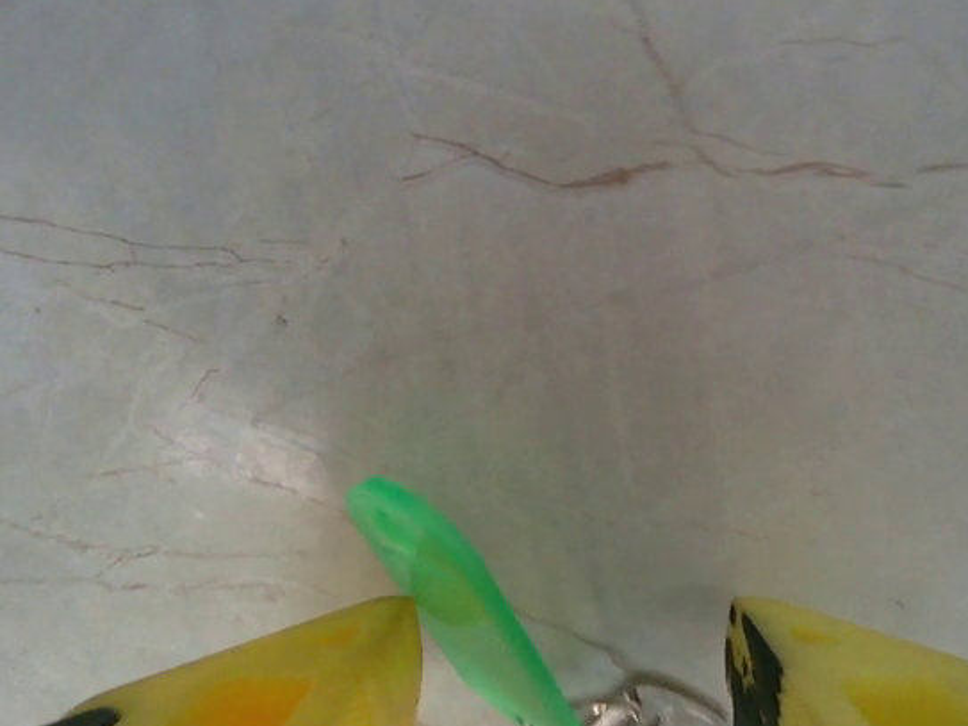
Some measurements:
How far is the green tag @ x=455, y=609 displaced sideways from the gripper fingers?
0.6 inches to the left.

